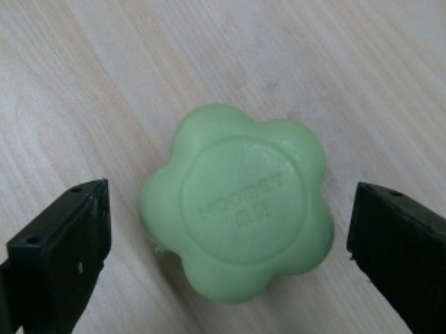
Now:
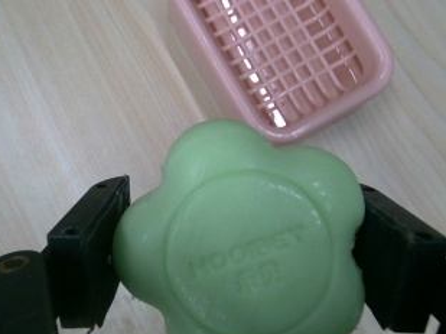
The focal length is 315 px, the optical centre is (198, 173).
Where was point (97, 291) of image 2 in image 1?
on the gripper
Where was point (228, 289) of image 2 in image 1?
moved
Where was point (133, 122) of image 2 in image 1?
out of view
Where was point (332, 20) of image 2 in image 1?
out of view
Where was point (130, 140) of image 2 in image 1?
out of view
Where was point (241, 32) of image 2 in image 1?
out of view
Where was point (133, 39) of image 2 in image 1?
out of view
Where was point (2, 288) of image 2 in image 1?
on the gripper
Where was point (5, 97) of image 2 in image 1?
out of view
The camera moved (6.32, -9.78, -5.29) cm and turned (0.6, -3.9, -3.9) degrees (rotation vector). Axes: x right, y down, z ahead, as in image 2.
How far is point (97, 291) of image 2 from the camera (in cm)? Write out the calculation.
Same point in image 1: it moves with the camera, so can't triangulate
Depth: about 7.0 cm
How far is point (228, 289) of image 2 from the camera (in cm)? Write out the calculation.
Same point in image 1: it moved, so can't triangulate
Depth: about 6.7 cm
